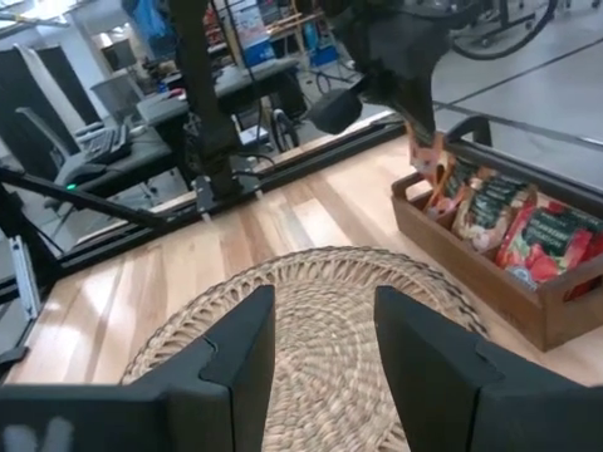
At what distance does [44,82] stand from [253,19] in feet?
9.590

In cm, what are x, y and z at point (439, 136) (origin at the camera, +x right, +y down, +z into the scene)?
(15.2, -10.0, 46.0)

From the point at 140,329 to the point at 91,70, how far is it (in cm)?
430.6

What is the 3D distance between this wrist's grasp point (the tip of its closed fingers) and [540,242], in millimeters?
291

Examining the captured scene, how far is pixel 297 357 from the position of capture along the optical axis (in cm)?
39.5

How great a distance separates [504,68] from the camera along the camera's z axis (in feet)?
12.147

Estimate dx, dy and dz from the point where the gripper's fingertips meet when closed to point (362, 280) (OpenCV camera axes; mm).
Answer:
(62, 43, 355)

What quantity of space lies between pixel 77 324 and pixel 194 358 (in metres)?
0.619

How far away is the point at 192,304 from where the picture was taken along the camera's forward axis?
526 millimetres

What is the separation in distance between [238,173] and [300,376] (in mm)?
496

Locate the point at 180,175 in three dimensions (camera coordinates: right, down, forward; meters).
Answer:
(-0.331, -0.138, 1.103)

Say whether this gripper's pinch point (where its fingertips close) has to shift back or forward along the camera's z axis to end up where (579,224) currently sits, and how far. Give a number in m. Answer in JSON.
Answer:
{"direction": "forward", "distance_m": 0.210}

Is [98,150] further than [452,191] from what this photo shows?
Yes

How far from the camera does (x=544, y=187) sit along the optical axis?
50.2 cm

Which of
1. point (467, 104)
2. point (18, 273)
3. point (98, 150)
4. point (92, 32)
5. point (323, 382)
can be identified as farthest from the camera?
point (92, 32)

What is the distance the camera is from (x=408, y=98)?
415 millimetres

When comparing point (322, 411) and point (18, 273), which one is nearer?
point (322, 411)

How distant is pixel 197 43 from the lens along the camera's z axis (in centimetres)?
59.1

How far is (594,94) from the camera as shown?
105.43 inches

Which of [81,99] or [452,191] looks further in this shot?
[81,99]

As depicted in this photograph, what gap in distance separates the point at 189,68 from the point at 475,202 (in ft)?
1.468

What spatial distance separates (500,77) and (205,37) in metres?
3.602

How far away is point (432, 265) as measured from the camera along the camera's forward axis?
456mm

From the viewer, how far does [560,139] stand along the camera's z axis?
2.369m

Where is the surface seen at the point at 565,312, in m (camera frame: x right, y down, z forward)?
(0.199, 0.065, 0.312)

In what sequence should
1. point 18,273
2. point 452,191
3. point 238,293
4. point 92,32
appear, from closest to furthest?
1. point 452,191
2. point 238,293
3. point 18,273
4. point 92,32

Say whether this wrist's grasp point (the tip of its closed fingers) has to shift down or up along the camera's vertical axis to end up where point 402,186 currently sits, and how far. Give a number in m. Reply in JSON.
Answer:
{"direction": "up", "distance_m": 0.068}
